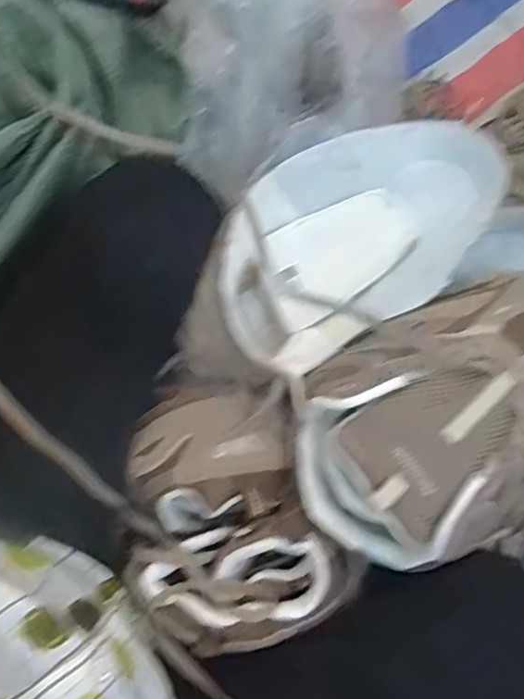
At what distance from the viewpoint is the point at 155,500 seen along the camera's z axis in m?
0.43

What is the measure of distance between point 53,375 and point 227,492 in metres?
0.32

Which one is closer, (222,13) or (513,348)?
(513,348)

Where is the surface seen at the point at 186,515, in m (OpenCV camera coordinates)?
(-0.057, 0.125, 0.457)

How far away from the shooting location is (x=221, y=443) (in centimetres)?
43.5

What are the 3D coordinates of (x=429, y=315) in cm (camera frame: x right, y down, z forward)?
(12.0, -2.5, 43.7)

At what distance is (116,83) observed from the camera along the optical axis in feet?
1.67

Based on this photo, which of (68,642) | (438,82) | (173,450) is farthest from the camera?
(438,82)

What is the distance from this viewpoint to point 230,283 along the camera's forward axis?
0.52 meters

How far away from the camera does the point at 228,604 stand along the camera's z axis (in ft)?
1.33

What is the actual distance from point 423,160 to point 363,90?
1.656 feet

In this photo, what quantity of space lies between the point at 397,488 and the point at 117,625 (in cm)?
19.9

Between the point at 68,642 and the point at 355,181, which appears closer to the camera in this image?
the point at 68,642

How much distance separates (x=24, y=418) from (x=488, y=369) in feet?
1.06

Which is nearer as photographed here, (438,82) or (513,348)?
(513,348)

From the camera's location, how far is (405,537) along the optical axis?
0.38 metres

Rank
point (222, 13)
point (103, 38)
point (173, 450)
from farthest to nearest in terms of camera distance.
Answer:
point (222, 13), point (103, 38), point (173, 450)

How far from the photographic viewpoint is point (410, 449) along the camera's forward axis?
0.37 meters

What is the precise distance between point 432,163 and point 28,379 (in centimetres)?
45.5

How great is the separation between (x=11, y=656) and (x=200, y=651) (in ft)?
0.39

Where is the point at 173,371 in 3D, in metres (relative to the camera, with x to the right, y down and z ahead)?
(-0.072, 0.018, 0.492)

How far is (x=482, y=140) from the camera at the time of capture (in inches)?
19.01

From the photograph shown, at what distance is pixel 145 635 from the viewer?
0.42 m
